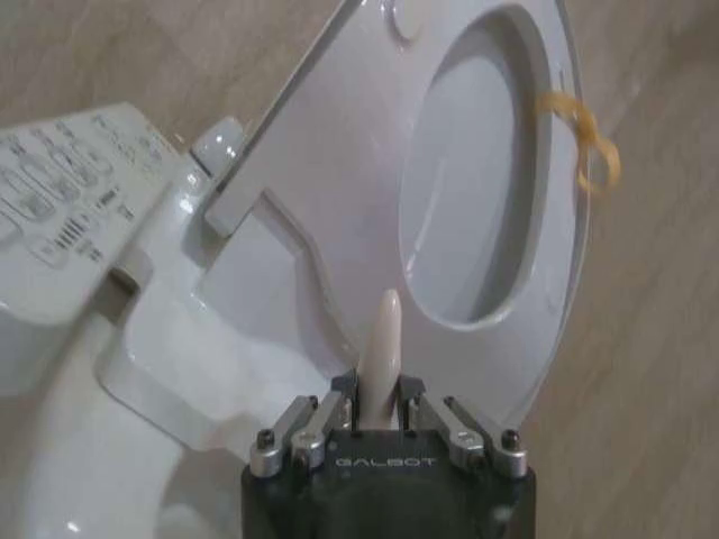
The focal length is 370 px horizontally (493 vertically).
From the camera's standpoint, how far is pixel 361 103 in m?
0.296

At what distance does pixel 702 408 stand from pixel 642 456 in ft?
0.335

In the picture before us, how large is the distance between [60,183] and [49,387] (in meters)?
0.103

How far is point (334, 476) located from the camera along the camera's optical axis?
11.5 centimetres

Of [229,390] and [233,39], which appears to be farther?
[233,39]

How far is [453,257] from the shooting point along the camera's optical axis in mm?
446

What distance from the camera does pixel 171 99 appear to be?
0.538 meters

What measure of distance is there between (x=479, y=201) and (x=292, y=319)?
262 millimetres

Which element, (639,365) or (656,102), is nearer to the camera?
(639,365)

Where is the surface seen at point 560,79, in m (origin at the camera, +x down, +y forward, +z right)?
(-0.188, 0.465, 0.258)

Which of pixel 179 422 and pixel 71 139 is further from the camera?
pixel 179 422

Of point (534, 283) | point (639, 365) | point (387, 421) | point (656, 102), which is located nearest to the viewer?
point (387, 421)

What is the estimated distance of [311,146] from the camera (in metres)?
0.293

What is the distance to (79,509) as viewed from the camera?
19.8 cm

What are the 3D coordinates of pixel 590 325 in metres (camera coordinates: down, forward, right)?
(0.079, 0.731, 0.468)

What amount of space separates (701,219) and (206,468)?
90.0cm

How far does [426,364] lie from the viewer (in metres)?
0.373

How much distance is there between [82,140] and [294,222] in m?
0.149

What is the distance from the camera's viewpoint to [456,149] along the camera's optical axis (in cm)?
43.3

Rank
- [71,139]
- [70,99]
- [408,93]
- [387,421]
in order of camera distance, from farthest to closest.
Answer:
[70,99], [408,93], [71,139], [387,421]

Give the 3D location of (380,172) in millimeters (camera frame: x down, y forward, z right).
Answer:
(-65, 313, 17)

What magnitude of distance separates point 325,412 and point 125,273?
22.3cm

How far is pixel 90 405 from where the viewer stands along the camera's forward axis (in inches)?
8.98
